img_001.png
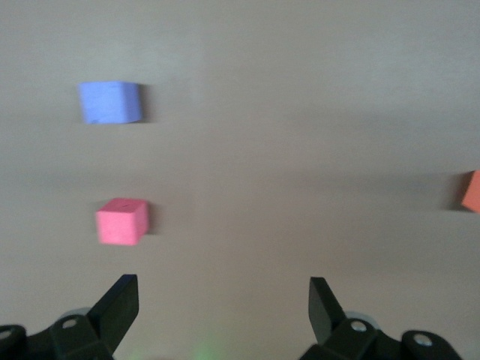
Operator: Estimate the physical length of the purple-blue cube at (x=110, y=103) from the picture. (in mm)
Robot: Around 87 millimetres
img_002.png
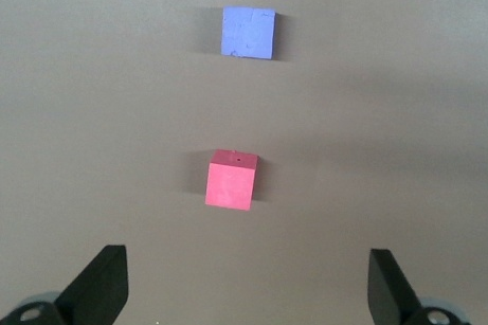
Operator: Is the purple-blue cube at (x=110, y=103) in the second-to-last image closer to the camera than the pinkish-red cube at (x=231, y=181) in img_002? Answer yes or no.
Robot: Yes
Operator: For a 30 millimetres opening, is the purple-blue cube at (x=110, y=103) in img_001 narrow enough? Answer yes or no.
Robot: No
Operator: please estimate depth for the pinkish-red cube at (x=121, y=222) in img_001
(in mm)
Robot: Around 477 millimetres
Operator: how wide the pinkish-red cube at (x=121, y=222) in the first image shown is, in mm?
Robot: Around 92 millimetres
